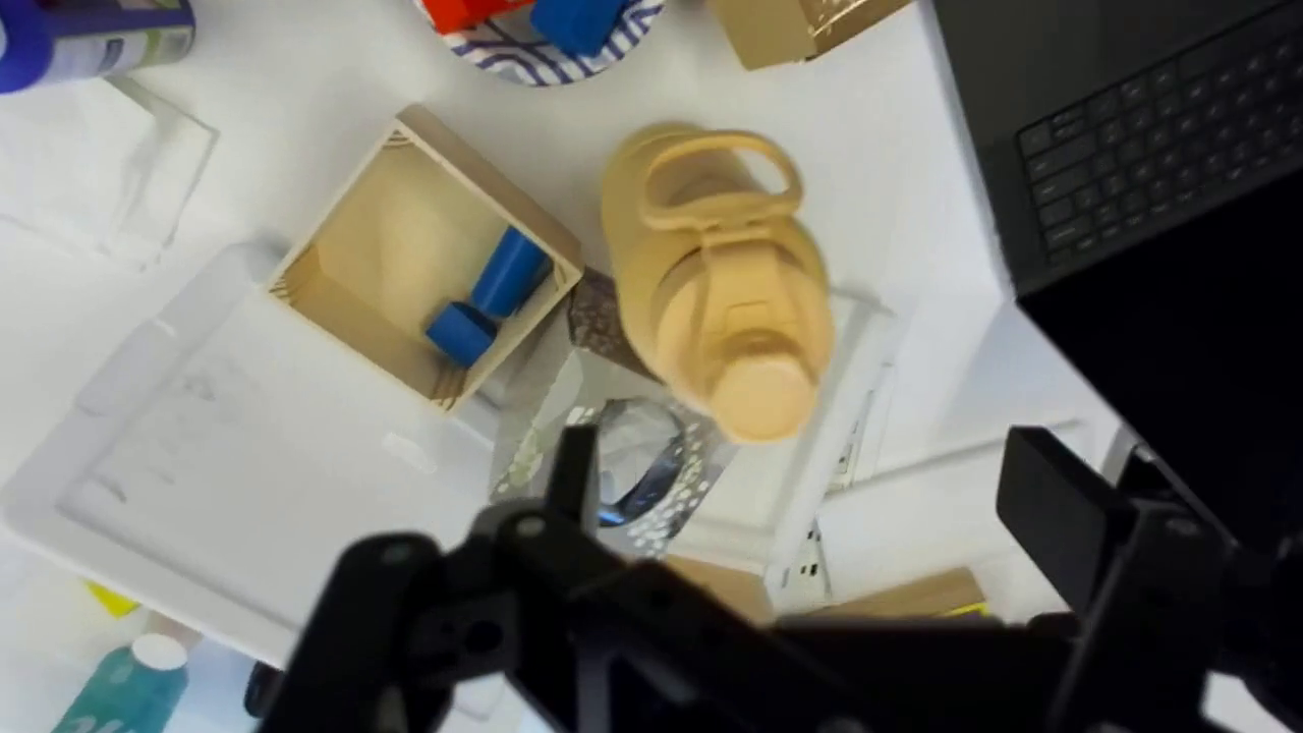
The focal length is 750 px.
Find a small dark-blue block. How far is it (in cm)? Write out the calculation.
Pixel: (460, 332)
Edges: (439, 312), (484, 351)
Size in the image = sqrt((484 - 439)^2 + (351 - 312)^2) = 60 px
Physical size ≈ 3.9 cm
Depth = focal length * physical size / size in the image = 750 * 3.9 / 60 = 48.8 cm
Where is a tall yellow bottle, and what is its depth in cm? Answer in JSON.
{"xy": [713, 274], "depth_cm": 28.5}
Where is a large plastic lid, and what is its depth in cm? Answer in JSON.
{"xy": [285, 437], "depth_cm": 53.8}
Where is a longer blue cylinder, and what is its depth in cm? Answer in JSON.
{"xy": [510, 274], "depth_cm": 47.6}
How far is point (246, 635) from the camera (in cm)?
53.9
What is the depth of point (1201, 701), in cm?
7.4
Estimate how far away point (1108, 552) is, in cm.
12.4
